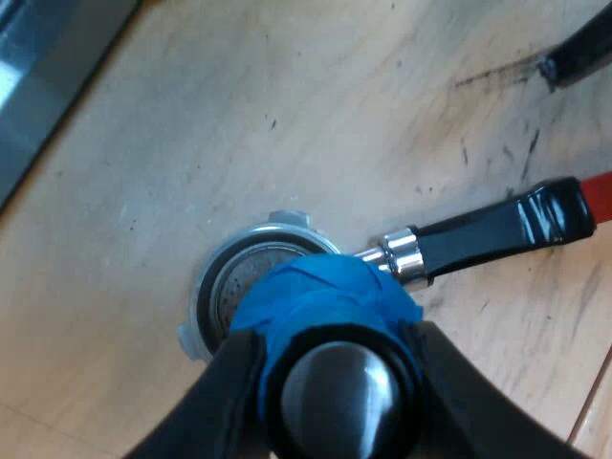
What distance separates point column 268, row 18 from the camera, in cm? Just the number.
25
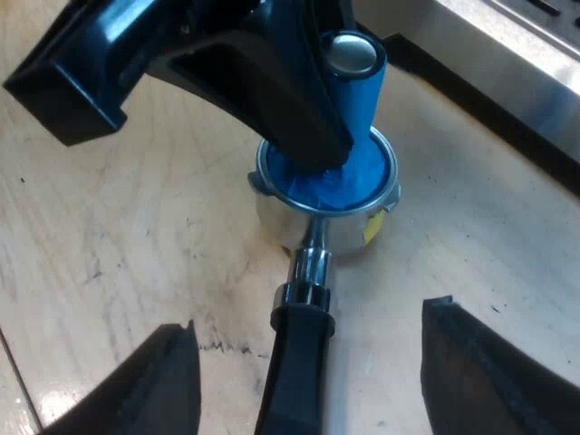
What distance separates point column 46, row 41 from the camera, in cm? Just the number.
12
